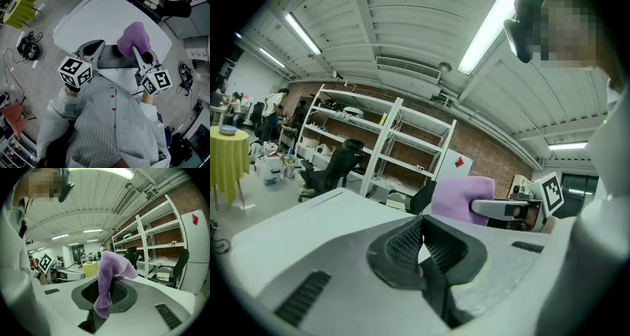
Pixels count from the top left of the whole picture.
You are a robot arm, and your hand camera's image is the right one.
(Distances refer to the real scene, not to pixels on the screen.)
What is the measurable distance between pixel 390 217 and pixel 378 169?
174.7 centimetres

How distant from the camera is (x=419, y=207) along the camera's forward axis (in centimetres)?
100.6

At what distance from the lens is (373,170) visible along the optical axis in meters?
1.480

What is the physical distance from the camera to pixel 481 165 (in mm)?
2357

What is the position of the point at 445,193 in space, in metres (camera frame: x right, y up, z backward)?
(0.049, -0.055, -0.193)

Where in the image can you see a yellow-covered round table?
(227, 158)

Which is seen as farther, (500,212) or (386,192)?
(386,192)

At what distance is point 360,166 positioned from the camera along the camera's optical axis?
6.562 ft

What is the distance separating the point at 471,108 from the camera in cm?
218.8

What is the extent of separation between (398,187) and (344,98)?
2.230 metres

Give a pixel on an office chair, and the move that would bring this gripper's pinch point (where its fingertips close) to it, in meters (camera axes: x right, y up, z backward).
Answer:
(335,168), offset (-0.945, 0.041, -0.785)

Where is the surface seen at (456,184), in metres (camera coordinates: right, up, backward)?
(0.071, -0.036, -0.196)

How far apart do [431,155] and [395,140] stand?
85.1cm

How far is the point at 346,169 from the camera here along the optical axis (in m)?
1.088

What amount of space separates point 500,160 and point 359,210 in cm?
328.7

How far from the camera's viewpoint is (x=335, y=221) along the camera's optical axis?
11.20 inches

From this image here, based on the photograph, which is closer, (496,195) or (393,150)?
(393,150)

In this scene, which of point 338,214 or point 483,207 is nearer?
point 483,207

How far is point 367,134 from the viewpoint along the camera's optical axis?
2.053 m
